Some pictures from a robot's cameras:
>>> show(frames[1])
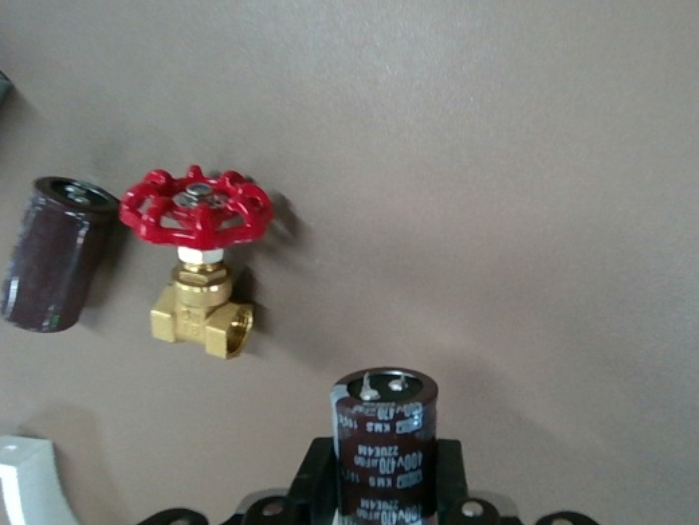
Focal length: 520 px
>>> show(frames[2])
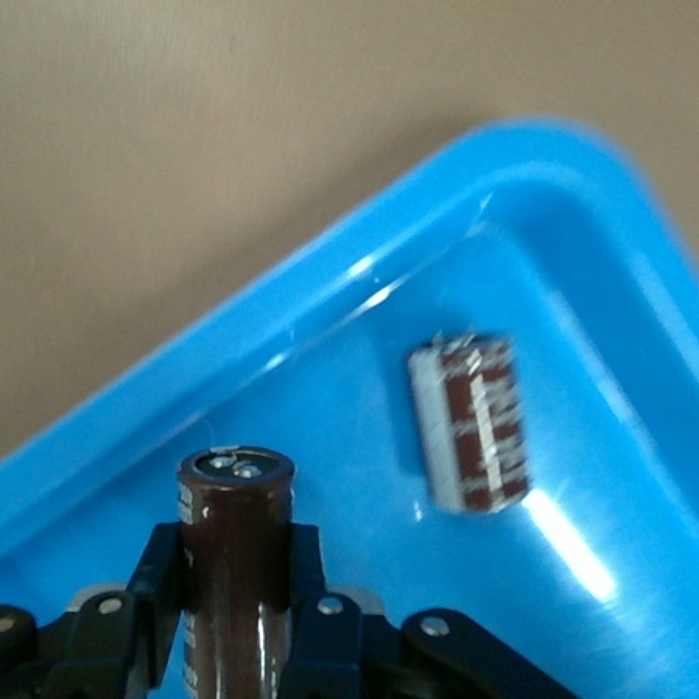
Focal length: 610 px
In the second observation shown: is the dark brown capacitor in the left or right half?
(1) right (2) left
(1)
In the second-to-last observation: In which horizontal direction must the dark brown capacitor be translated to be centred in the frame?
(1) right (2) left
(1)
